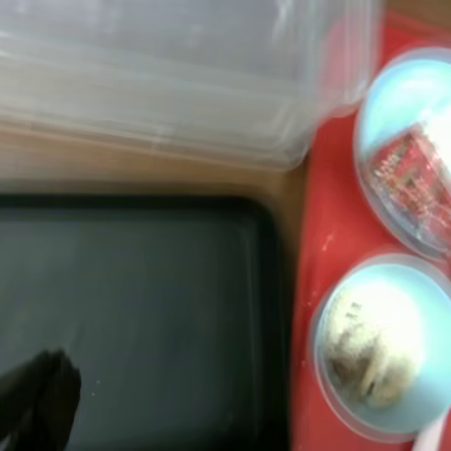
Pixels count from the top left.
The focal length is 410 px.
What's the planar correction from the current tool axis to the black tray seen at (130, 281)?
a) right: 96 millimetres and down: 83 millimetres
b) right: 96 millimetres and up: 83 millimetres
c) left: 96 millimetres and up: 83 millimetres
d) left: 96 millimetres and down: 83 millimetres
d
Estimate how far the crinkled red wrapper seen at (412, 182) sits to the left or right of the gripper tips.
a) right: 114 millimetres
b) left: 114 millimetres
a
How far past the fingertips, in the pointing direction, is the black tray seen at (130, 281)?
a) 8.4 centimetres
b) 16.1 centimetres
b
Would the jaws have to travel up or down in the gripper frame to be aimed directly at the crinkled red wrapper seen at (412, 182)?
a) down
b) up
a
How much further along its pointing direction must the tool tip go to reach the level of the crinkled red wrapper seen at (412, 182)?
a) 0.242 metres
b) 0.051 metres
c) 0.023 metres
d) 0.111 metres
a
